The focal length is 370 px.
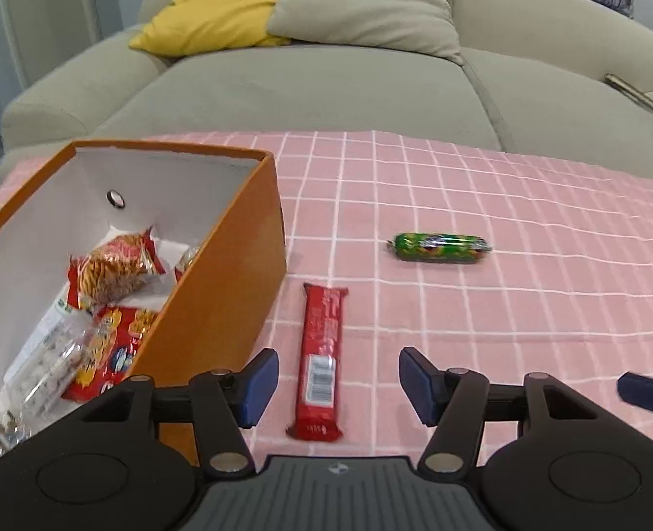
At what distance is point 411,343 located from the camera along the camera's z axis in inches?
10.23

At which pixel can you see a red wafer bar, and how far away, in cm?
(321,358), 23.6 cm

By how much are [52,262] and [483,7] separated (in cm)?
112.2

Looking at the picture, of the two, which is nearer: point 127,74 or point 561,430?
point 561,430

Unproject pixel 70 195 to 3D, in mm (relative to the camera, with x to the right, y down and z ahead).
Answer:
(-238, -65, 275)

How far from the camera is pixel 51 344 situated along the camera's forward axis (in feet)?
0.705

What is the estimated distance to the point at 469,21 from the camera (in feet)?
2.610

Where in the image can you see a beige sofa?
(336, 83)

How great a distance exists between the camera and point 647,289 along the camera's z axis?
28.2cm

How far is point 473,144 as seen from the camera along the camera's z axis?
483 mm

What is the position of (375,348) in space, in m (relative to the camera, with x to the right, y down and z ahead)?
(0.035, 0.060, 0.258)

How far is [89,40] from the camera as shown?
1859 millimetres

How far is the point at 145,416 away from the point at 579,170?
1.914 ft

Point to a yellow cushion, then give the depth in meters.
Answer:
[218,5], 0.687 meters

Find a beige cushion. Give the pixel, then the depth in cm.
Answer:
(370, 0), 65.1 cm

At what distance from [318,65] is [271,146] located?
29.4cm

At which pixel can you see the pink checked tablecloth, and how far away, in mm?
(532, 245), 325 mm

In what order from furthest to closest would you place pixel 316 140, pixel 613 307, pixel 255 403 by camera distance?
pixel 316 140
pixel 613 307
pixel 255 403

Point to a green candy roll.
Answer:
[439, 248]

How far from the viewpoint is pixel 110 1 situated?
170.4 cm

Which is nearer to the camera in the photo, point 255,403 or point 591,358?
point 255,403

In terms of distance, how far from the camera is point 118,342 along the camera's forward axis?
214mm

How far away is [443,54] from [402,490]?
85.0cm
